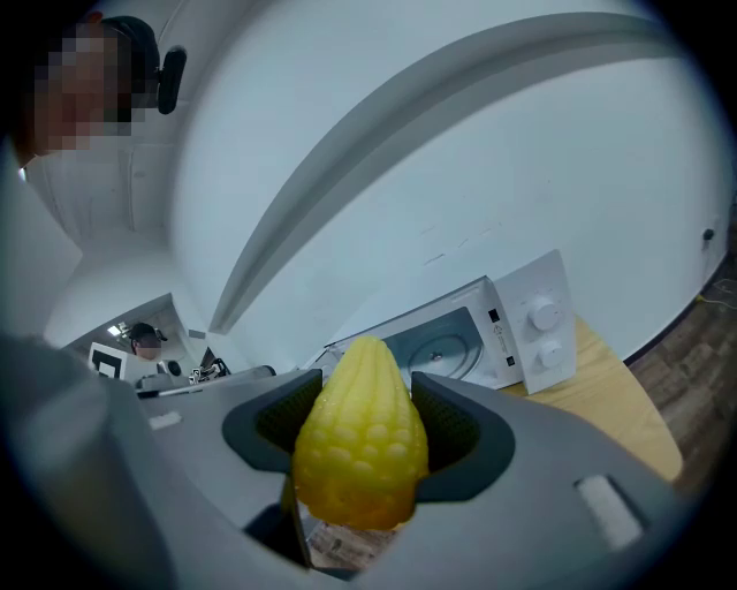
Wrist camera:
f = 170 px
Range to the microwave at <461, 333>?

18.0 inches.

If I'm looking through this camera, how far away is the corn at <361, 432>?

2.4 inches.

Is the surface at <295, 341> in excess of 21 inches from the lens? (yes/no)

Yes.

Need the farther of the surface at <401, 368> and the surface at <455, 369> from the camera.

The surface at <401, 368>.

